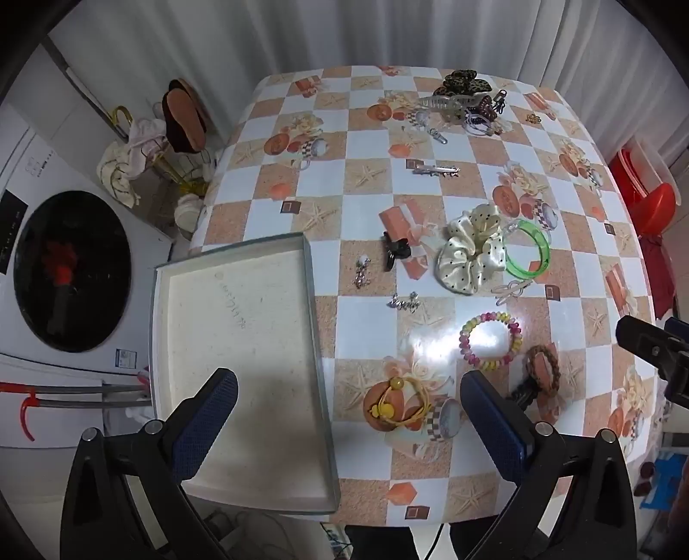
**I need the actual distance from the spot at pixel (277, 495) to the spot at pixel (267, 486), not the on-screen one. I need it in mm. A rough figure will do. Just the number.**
16

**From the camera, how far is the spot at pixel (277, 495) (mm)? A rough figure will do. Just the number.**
225

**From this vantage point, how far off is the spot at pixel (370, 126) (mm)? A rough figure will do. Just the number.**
354

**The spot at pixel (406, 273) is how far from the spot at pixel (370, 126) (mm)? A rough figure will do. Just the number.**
251

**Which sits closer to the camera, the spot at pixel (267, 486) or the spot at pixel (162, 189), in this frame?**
spot at pixel (267, 486)

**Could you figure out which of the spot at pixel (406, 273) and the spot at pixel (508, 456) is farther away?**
spot at pixel (406, 273)

